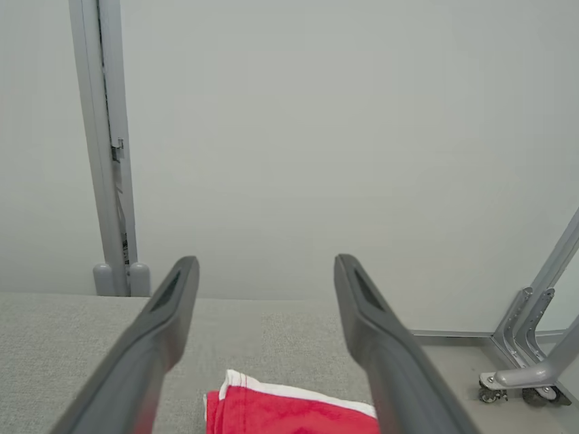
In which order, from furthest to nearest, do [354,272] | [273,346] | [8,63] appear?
[8,63], [273,346], [354,272]

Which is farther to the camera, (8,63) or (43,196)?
(43,196)

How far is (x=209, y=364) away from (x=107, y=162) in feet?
1.388

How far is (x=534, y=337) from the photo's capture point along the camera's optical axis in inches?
34.29

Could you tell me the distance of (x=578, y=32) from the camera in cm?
59.4

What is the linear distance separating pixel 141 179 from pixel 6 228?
0.278 metres

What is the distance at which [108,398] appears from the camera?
0.056m

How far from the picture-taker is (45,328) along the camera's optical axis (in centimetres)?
33.4

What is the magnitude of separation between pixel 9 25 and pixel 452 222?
85.3 cm

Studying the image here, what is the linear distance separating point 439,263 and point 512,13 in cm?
48.1

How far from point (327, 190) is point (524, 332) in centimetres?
66.3

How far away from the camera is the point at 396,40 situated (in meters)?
0.563

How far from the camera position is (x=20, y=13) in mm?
457

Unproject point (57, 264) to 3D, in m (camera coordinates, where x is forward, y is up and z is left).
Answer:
(0.631, -0.095, 0.471)

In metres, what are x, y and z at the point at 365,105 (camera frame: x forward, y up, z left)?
(0.602, 0.193, -0.130)

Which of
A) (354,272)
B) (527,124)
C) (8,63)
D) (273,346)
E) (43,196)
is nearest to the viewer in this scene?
(354,272)

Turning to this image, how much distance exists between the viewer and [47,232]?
1.965ft

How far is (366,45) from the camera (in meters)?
0.560

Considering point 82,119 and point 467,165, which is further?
point 467,165

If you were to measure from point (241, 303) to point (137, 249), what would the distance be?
1.097 ft

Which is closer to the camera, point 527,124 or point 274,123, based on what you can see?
point 274,123

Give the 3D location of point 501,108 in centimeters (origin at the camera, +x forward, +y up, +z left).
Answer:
(63.6, 19.5, -38.0)

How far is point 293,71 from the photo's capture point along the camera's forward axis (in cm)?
56.1
